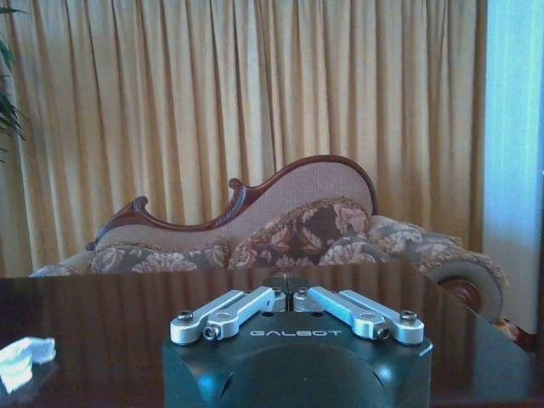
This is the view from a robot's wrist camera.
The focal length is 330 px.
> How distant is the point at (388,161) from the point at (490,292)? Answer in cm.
roughly 151.9cm
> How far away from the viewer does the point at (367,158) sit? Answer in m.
roughly 2.453m
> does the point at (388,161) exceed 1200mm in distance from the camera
yes
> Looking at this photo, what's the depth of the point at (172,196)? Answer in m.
roughly 2.488m
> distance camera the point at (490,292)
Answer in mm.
roughly 1082mm
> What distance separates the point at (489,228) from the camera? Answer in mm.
roughly 2030mm
